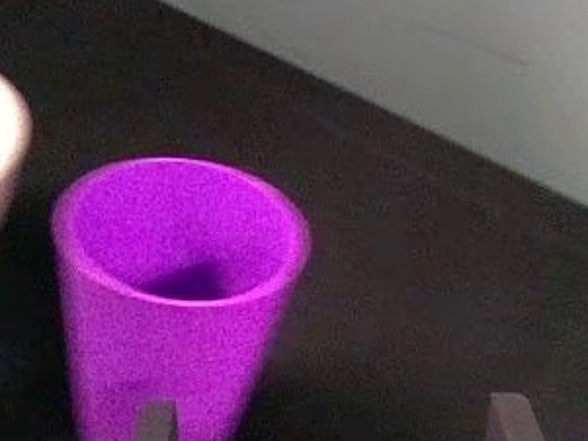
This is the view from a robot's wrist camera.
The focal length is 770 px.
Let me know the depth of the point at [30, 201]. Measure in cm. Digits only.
34.4
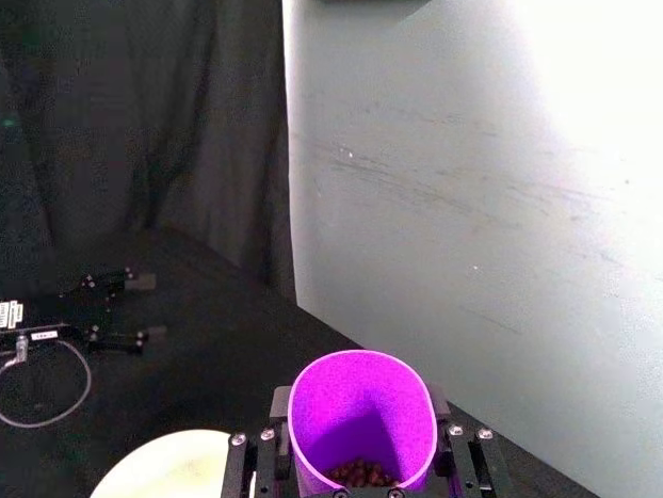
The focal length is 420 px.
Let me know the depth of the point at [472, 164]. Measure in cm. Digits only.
71.1
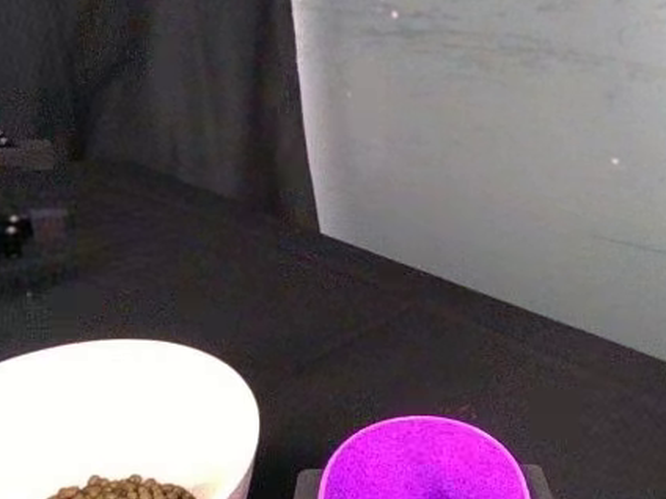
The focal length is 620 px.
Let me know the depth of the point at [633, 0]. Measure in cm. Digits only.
58.6
